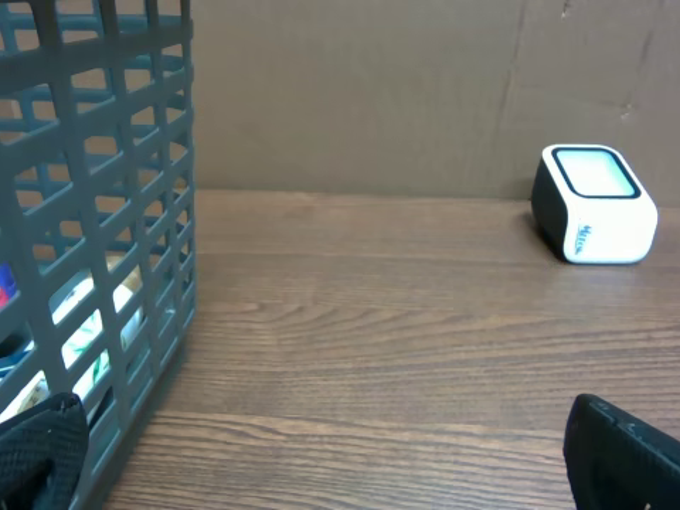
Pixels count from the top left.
Tell me the end-effector-frame translation to the basket at (29, 146). (in cm) Use a full sentence. To bring the fingertips to the basket at (29, 146), the gripper must move 8.6 centimeters left, 4.1 centimeters up and 6.6 centimeters forward.
